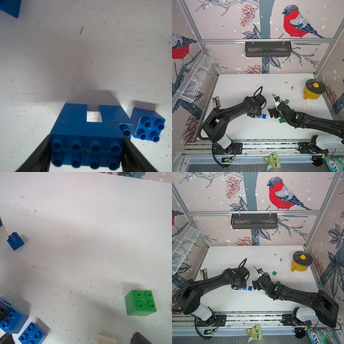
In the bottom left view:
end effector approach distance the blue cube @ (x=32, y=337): 67 mm
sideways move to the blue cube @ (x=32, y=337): Left 66 mm
